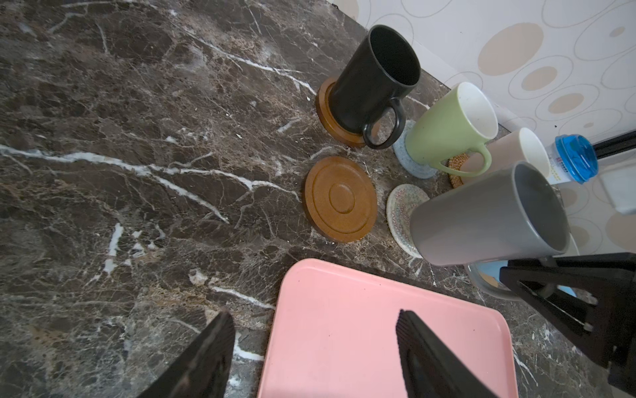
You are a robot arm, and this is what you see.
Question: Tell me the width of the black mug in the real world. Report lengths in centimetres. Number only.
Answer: 10

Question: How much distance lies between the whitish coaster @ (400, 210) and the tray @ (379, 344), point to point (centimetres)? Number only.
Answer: 17

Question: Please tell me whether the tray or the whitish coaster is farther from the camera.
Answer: whitish coaster

